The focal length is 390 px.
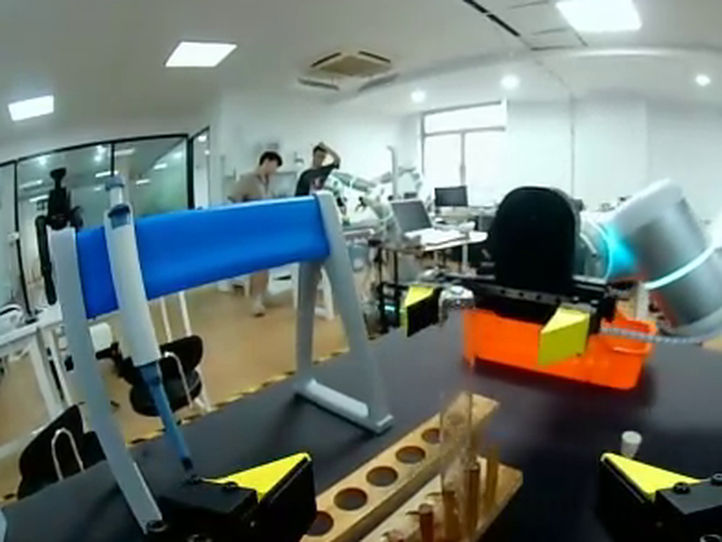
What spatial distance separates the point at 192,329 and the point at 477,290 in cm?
372.1

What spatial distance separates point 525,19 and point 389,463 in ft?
11.867

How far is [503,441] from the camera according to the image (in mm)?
380

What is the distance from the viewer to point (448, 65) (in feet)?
13.287

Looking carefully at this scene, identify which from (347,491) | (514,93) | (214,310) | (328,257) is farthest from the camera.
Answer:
(514,93)

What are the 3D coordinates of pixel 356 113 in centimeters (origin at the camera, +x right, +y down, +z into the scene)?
(-16.8, -242.7, 573.7)

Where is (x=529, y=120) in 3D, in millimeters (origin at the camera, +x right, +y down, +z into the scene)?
(2291, -2243, 4991)

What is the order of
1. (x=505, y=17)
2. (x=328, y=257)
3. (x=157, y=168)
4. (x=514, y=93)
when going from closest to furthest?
(x=328, y=257), (x=505, y=17), (x=514, y=93), (x=157, y=168)

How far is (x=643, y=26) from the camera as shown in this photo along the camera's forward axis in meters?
2.222

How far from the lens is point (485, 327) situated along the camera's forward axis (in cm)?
57.5

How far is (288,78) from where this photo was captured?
4.425m

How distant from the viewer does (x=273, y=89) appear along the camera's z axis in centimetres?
478.0

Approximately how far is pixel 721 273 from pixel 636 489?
400mm

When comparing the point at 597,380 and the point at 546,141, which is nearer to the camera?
the point at 597,380

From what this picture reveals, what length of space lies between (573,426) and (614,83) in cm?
491.1

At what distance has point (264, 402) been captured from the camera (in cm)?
52.3

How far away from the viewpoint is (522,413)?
0.428m

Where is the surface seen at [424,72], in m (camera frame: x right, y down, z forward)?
(0.634, -2.408, 4.271)

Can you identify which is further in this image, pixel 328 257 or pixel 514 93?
pixel 514 93

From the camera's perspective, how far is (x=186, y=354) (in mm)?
1216

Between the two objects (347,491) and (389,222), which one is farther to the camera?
(389,222)

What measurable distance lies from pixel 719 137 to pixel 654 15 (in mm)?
2431

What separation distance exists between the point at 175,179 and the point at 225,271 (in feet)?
19.647
